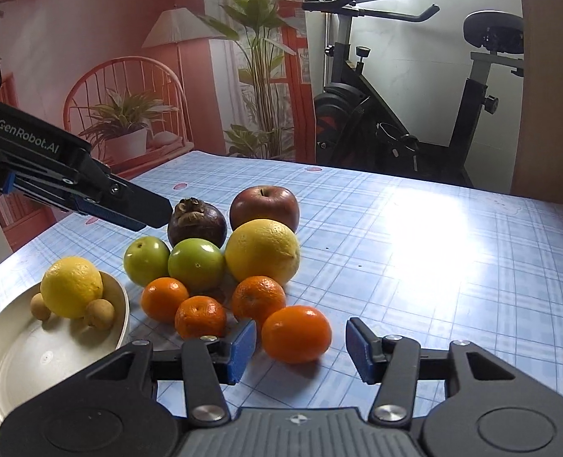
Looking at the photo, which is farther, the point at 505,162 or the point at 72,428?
the point at 505,162

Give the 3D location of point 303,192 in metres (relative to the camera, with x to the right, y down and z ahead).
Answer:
(0.030, -0.048, 0.415)

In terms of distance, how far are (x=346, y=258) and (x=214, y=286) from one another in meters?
0.119

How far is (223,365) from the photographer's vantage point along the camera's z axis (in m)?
0.088

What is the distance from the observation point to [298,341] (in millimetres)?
171

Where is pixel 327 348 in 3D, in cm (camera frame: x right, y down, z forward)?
(2.7, 7.3, 17.7)

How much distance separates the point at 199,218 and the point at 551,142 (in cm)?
53.2

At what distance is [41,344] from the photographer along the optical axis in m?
0.208

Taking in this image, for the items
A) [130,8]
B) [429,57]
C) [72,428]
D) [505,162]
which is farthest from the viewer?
[429,57]

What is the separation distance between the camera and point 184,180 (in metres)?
0.527

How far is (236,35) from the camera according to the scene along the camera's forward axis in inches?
35.95

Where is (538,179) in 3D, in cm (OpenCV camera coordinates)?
(43.4, -9.4, 39.0)

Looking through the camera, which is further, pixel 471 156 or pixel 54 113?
pixel 471 156

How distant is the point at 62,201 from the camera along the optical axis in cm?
17.3

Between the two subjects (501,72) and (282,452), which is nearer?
(282,452)

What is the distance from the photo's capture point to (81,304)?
216 mm

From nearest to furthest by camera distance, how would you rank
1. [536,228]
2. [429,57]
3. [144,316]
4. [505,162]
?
[144,316], [536,228], [505,162], [429,57]

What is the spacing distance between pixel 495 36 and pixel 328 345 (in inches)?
32.30

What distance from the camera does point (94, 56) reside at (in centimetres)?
70.2

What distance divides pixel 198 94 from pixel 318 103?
53.1 centimetres

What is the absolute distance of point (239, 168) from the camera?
0.545 m

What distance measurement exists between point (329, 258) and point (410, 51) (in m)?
1.232

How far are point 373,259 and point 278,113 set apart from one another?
0.967 meters
